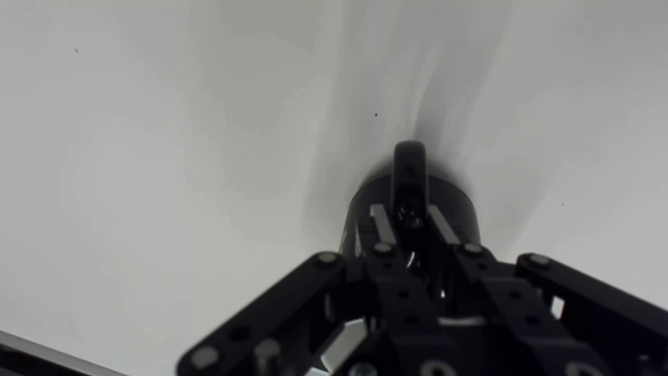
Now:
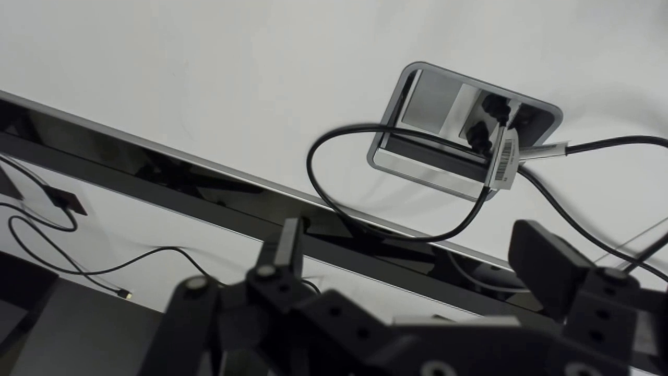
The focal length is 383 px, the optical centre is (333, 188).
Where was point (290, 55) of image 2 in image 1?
[193, 256]
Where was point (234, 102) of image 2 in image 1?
[133, 304]
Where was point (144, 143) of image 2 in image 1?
[32, 347]
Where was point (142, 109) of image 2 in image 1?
[29, 310]
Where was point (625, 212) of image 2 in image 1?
out of view
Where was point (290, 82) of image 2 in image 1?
[197, 284]
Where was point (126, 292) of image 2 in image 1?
out of view
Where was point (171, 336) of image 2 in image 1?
on the gripper
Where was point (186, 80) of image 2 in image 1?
[77, 279]
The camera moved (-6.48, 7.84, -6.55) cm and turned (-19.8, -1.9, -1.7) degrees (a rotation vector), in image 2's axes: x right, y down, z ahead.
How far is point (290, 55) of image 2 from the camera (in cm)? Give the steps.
Same point in image 1: (193, 256)
Lens distortion: small
Without the rotation = (193, 256) rotated by (19.8, 1.9, 1.7) degrees = (207, 118)
Disparity in x = 207 - 290 = -83 px
Pixels from centre = 207 - 333 = -126 px
Depth = (focal length × move right - pixels from centre × move ahead) / disparity = (383 × (-6.48) - (-126) × (-6.55)) / (-83) = (-2481.84 - 825.3) / (-83) = -3307.14 / (-83) = 39.8 cm
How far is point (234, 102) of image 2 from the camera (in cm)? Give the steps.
Same point in image 1: (133, 304)
Lens distortion: small
Without the rotation = (133, 304) rotated by (19.8, 1.9, 1.7) degrees = (155, 162)
Disparity in x = 155 - 234 = -79 px
Pixels from centre = 155 - 333 = -178 px
Depth = (focal length × move right - pixels from centre × move ahead) / disparity = (383 × (-6.48) - (-178) × (-6.55)) / (-79) = (-2481.84 - 1165.9) / (-79) = -3647.74 / (-79) = 46.2 cm
